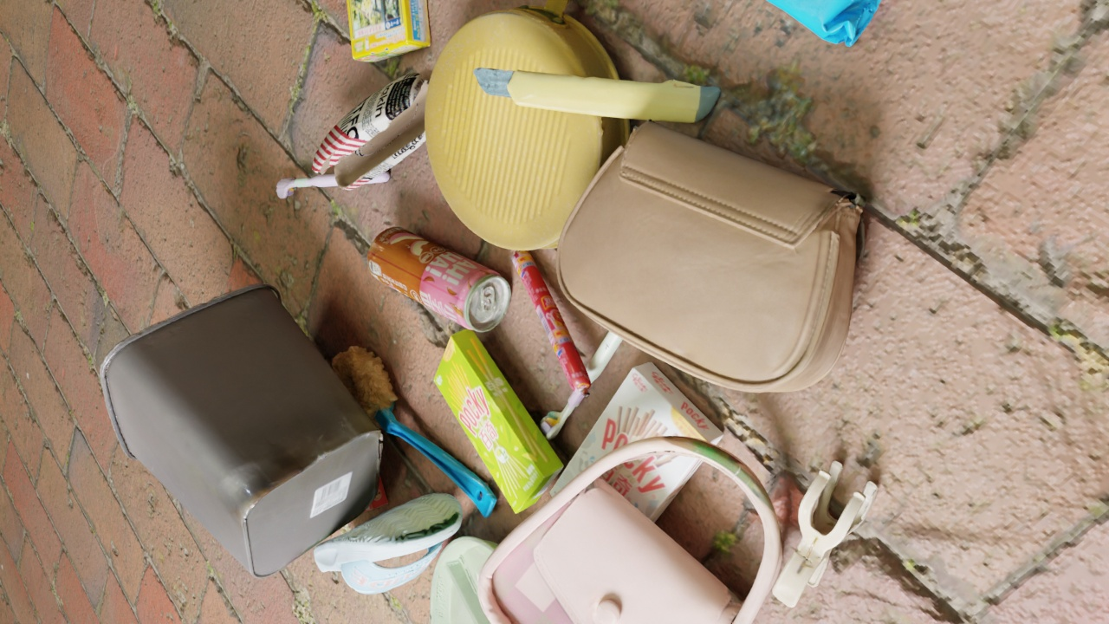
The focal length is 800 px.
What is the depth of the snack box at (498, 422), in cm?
72.9
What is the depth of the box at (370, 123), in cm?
78.4
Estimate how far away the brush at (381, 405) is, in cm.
82.6
